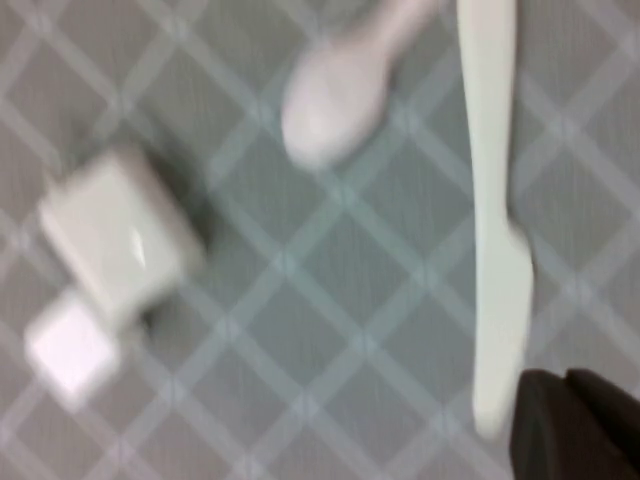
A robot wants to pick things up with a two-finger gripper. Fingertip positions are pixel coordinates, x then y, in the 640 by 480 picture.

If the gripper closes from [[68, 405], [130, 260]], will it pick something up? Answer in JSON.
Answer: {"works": false, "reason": "finger_hits_object"}

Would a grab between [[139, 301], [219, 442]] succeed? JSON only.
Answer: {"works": false, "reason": "finger_hits_object"}

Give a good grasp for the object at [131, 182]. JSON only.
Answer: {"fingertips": [[49, 243], [243, 241]]}

